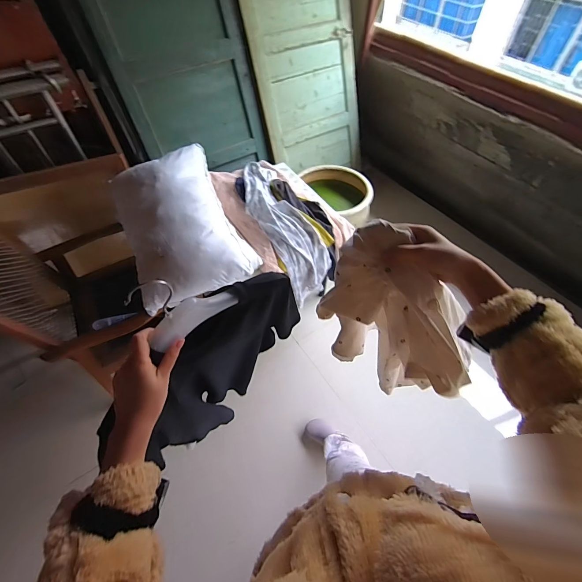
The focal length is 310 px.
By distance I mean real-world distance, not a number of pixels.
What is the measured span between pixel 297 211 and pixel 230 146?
82.1 centimetres

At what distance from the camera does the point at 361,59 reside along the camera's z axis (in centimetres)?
214.8

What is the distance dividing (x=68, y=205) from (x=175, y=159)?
690 millimetres

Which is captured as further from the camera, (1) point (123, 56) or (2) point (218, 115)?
(2) point (218, 115)

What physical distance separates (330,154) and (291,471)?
205.9 centimetres

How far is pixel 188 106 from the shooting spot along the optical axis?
1.647 metres

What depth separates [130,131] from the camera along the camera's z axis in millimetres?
1574

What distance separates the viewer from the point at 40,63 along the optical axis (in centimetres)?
128.2

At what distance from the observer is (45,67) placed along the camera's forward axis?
4.234 feet

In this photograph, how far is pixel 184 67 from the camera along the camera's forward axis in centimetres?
157.6

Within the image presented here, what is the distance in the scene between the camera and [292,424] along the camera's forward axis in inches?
64.08

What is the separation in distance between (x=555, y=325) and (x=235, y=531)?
5.664ft

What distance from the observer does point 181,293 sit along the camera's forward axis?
1.079 m

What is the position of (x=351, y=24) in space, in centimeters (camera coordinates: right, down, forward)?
(37.7, -165.5, 192.1)

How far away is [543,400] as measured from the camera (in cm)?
34.4

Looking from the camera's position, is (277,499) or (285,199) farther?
(277,499)

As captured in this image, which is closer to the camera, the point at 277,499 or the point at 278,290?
the point at 278,290

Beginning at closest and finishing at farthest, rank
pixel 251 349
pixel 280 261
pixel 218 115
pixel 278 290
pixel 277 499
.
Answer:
pixel 278 290 → pixel 251 349 → pixel 280 261 → pixel 277 499 → pixel 218 115

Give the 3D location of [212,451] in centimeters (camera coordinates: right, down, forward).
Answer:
(-41.0, 83.6, 161.0)

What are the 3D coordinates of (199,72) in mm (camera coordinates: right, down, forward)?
(-479, -1135, 1608)

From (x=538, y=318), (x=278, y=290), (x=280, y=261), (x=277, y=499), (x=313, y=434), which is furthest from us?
(x=277, y=499)

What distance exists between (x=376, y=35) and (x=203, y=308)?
2408 mm

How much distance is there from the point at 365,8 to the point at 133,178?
1.790 metres
